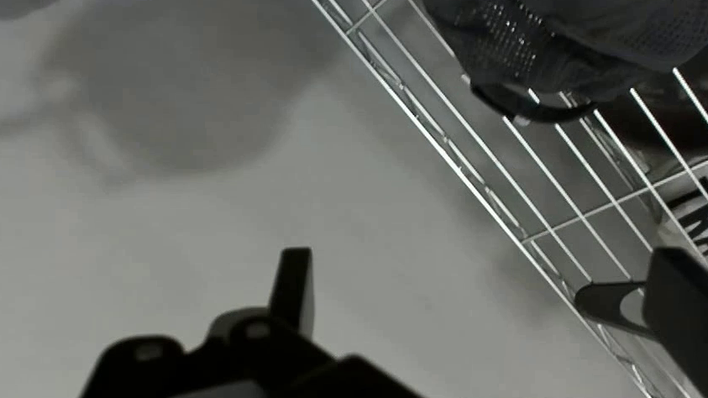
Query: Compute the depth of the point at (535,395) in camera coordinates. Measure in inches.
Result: Roughly 35.5 inches
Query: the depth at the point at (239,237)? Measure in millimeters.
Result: Roughly 741 millimeters
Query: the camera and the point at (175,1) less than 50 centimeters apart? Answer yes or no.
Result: No
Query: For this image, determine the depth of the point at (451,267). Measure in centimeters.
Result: Roughly 91.8 centimeters
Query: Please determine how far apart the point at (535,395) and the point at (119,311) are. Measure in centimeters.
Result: Roughly 60.5 centimeters
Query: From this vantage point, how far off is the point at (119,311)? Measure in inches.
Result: Roughly 24.5 inches
